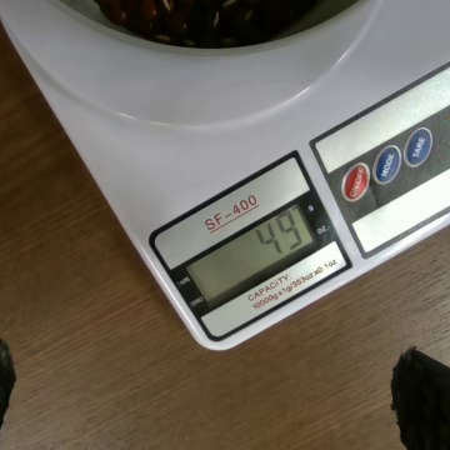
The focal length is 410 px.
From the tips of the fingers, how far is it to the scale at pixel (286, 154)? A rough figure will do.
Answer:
9 cm
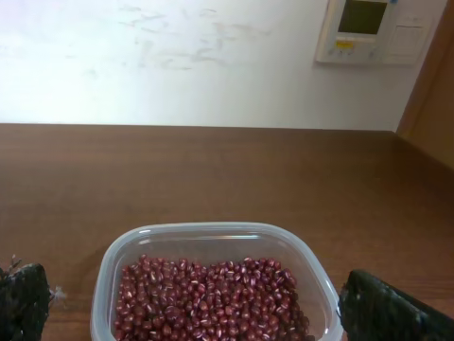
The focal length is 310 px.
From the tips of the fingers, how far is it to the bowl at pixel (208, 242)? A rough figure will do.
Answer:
17 cm
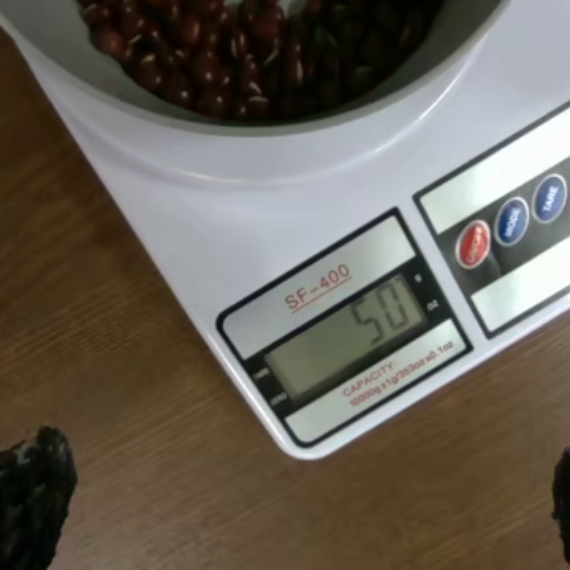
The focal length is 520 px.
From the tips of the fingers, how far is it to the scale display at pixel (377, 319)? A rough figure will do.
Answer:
8 cm
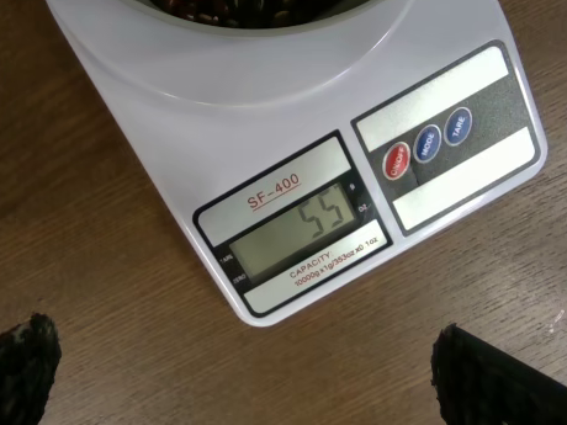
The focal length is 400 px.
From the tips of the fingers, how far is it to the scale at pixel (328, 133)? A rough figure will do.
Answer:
9 cm
